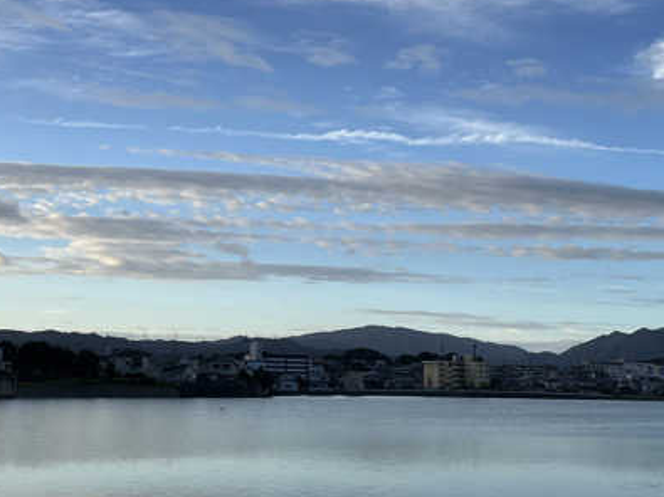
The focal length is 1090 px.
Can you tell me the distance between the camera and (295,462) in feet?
232

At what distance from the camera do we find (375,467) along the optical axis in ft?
220

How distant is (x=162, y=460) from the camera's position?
7114 cm

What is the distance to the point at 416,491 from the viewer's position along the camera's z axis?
52.8 m

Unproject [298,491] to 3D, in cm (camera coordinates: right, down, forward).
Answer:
(-158, 1144, 5217)

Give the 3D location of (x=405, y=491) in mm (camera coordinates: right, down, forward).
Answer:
(3539, 11591, 52790)

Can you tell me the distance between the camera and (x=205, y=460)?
233 ft

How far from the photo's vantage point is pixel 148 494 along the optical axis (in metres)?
50.3

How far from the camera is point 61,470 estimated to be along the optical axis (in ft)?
202

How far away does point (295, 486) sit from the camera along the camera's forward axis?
179 feet

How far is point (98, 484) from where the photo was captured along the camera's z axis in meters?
54.3
